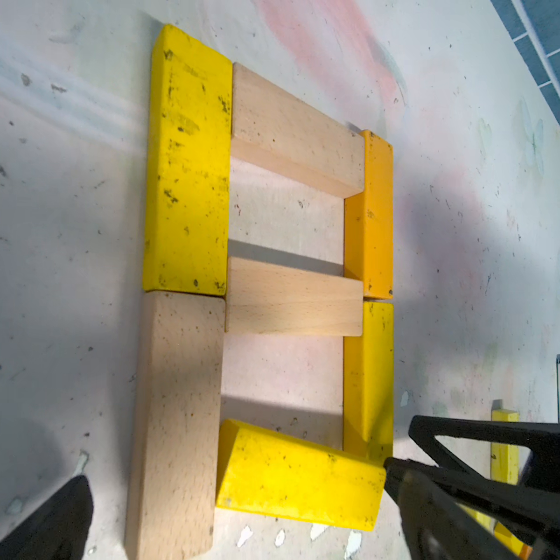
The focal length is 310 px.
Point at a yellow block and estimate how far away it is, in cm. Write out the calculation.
Position in the image: (188, 150)
Edge pixels: (183, 291), (194, 39)
Apparent span = sqrt((194 - 183)^2 + (291 - 39)^2) = 252 px
Physical span ≈ 9.0 cm
Depth = focal length * physical span / apparent span = 310 * 9.0 / 252 = 11.1 cm
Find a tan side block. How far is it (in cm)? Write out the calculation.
Position in the image: (182, 319)
Edge pixels: (135, 424), (219, 430)
Apparent span = sqrt((219 - 135)^2 + (430 - 424)^2) = 84 px
Physical span ≈ 3.0 cm
Depth = focal length * physical span / apparent span = 310 * 3.0 / 84 = 11.1 cm
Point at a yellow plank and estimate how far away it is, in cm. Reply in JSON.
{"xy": [369, 348], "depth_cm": 17.8}
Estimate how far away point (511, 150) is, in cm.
37.9
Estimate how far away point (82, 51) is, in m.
0.11
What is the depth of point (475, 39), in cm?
32.0
